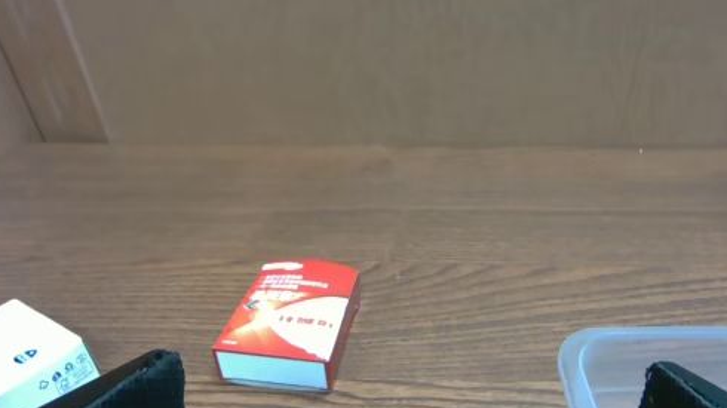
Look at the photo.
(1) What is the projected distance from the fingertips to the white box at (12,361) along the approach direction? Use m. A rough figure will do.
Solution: about 0.13 m
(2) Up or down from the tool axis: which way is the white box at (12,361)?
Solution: down
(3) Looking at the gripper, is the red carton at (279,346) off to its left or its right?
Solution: left
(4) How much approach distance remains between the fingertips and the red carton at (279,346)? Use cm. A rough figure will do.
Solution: about 15 cm
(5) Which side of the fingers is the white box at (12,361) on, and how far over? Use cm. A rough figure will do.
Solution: 22 cm left
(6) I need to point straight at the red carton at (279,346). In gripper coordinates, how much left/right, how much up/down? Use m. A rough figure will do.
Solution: 0.08 m left, 0.13 m down
